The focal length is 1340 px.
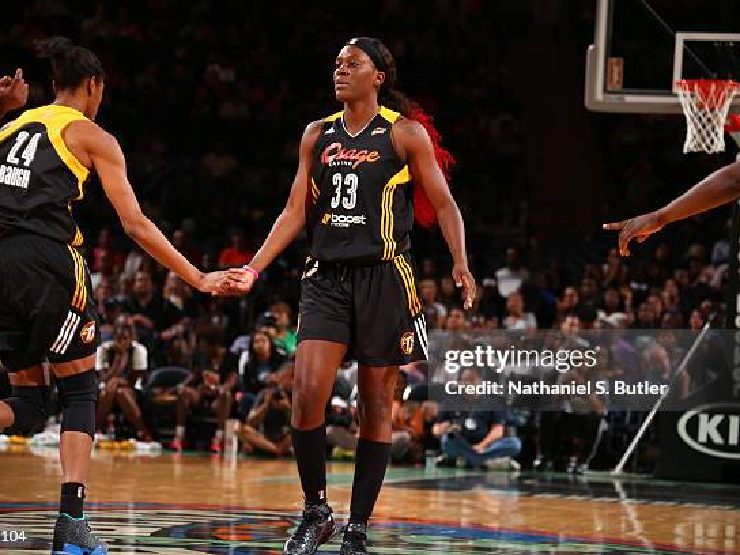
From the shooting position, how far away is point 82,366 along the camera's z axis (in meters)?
5.91

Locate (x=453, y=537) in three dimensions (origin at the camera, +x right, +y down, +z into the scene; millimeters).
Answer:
(478, 1489, 7667)

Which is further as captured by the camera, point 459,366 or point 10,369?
point 459,366

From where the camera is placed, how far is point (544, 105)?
871 inches

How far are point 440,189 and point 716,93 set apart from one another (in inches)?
232

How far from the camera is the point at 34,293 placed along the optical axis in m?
5.77

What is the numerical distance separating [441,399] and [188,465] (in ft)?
9.53

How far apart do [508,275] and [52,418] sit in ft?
19.2

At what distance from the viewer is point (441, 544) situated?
23.9ft

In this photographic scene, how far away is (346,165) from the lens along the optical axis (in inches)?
253

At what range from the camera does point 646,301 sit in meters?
14.9

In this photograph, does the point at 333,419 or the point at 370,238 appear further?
the point at 333,419

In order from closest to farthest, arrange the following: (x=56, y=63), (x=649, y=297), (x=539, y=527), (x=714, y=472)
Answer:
(x=56, y=63)
(x=539, y=527)
(x=714, y=472)
(x=649, y=297)

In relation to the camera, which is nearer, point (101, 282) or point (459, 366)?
point (459, 366)

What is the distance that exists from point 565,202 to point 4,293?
16091 millimetres

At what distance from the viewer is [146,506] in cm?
867

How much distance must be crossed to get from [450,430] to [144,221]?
8318 mm

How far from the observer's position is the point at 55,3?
21471 millimetres

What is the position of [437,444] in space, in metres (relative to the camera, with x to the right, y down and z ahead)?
(0.71, 1.76, 14.21)

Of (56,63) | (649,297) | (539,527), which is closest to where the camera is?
(56,63)

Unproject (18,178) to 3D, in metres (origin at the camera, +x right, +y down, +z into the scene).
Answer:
(-1.53, -0.43, 5.81)

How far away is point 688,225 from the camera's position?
17.6 meters

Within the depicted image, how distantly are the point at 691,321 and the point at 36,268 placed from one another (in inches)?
362
